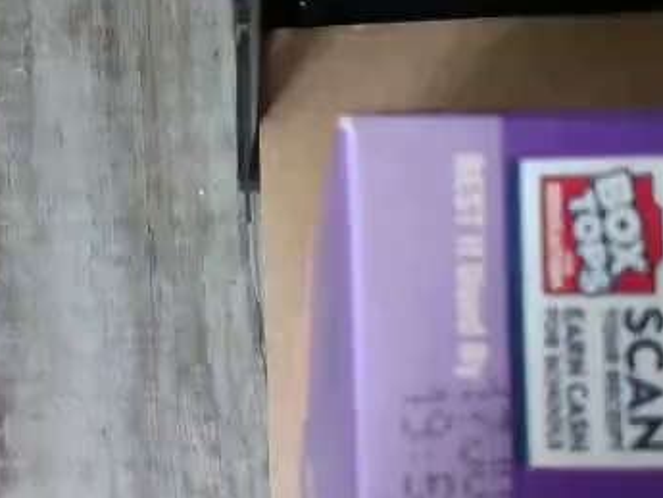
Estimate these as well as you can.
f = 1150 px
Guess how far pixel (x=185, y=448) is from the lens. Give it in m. 0.362 m
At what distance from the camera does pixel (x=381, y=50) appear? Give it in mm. 302 mm
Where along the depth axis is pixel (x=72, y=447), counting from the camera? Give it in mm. 359 mm
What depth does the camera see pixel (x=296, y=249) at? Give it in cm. 29.6 cm
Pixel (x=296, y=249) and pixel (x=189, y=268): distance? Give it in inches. 3.2 in
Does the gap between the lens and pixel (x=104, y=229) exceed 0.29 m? Yes
